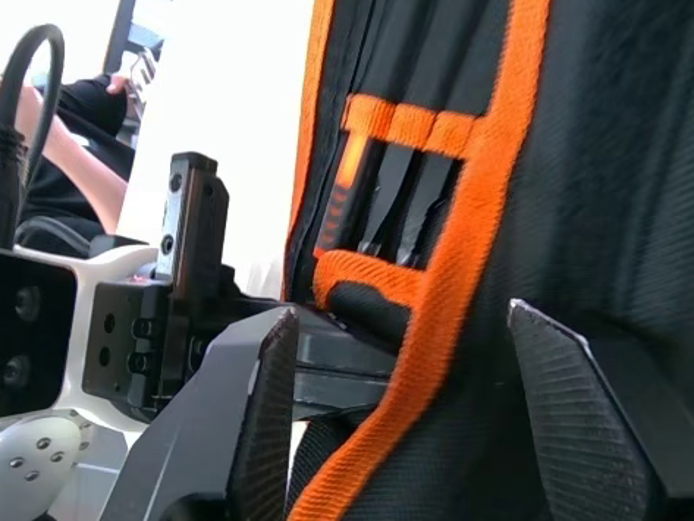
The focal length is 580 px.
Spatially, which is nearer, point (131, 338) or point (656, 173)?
point (656, 173)

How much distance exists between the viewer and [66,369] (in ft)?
0.52

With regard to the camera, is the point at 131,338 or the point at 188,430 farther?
the point at 131,338

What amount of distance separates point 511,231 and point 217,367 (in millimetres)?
60

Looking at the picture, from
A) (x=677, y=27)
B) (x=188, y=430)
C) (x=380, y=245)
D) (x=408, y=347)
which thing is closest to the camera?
(x=188, y=430)

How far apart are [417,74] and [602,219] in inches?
2.71

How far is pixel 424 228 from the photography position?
0.13 meters

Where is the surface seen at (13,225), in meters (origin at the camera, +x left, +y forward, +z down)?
(0.084, 0.144, -0.009)

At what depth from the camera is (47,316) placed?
0.15m

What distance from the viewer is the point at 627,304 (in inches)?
3.62

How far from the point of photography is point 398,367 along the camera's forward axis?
0.377ft

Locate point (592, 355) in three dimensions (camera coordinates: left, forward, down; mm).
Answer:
(-31, 71, 12)

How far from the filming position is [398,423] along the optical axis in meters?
0.11

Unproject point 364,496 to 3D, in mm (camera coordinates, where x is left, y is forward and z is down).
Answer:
(-4, 115, 48)

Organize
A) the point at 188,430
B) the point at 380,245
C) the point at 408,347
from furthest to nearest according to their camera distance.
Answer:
the point at 380,245, the point at 408,347, the point at 188,430

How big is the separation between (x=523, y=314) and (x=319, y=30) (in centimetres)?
12.2

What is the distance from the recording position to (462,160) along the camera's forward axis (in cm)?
12.3

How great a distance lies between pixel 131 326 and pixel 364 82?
95mm

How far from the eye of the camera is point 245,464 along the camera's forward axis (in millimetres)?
61

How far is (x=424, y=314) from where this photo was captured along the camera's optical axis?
113 mm

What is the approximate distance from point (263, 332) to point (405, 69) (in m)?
0.09

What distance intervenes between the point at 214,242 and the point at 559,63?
4.36 inches
